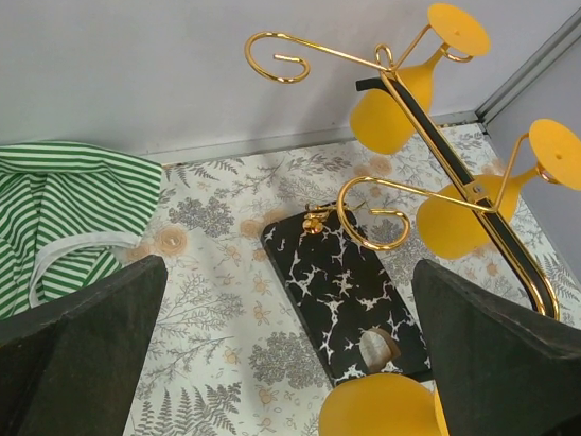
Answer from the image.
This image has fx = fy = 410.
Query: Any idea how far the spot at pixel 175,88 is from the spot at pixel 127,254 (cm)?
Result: 20.7 centimeters
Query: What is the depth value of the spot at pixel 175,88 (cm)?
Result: 48.7 centimeters
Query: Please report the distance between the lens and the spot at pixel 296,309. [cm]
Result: 52.0 centimeters
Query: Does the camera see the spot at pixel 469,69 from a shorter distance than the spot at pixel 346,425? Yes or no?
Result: No
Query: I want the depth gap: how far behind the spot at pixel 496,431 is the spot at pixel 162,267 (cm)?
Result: 6.2 centimeters
